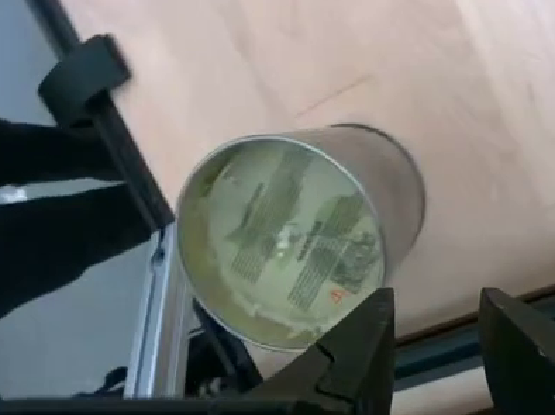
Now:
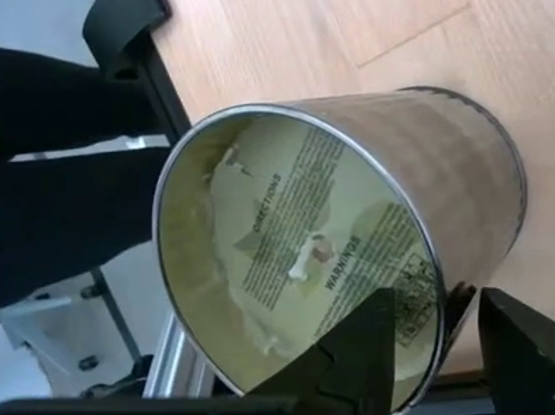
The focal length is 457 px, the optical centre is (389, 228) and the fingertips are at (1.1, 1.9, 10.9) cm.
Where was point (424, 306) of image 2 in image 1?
[368, 262]
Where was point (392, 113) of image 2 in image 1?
[341, 139]
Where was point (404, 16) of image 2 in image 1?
[328, 80]
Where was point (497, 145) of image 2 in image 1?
[401, 165]
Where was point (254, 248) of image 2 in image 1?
[241, 238]
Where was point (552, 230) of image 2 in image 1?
[443, 220]
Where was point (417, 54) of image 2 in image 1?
[339, 106]
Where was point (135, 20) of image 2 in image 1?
[96, 81]
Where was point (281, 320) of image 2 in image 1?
[262, 290]
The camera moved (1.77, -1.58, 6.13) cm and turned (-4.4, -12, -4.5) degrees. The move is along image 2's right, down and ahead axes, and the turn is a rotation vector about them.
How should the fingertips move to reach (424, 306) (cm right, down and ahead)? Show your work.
In image 1: (368, 262)
Lens distortion: small
Without the rotation = (368, 262) rotated by (4.4, 12, 4.5) degrees = (463, 229)
Disparity in y = 229 - 306 = -77 px
Pixels from centre = 229 - 228 = 1 px
Depth = (focal length × move down - pixels from centre × move ahead) / disparity = (457 × (-1.58) - 1 × 6.13) / (-77) = (-722.06 - 6.13) / (-77) = -728.19 / (-77) = 9.5 cm
Right of the camera = (x - centre x) × depth / focal length = (424 - 389) × 9.5 / 457 = 0.7 cm
Down from the camera = (y - centre y) × depth / focal length = (306 - 228) × 9.5 / 457 = 1.6 cm
From the fingertips = (right, down, depth) - fingertips = (0.7, 1.6, 9.5) - (1.1, 1.9, 10.9) = (-0.4, -0.3, -1.4) cm
Would closing now pinch that exact spot? yes
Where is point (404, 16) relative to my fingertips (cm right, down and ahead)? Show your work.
In image 1: (328, 80)
Lens distortion: small
Without the rotation = (328, 80) rotated by (4.4, 12, 4.5) degrees = (437, 40)
Disparity in x = 437 - 404 = 33 px
Pixels from centre = 437 - 389 = 48 px
Depth = (focal length × move right - pixels from centre × move ahead) / disparity = (457 × 1.77 - 48 × 6.13) / 33 = (808.89 - 294.24) / 33 = 514.65 / 33 = 15.6 cm
Right of the camera = (x - centre x) × depth / focal length = (404 - 389) × 15.6 / 457 = 0.5 cm
Down from the camera = (y - centre y) × depth / focal length = (16 - 228) × 15.6 / 457 = -7.2 cm
From the fingertips = (right, down, depth) - fingertips = (0.5, -7.2, 15.6) - (1.1, 1.9, 10.9) = (-0.6, -9.1, 4.7) cm
Would closing now pinch that exact spot? no
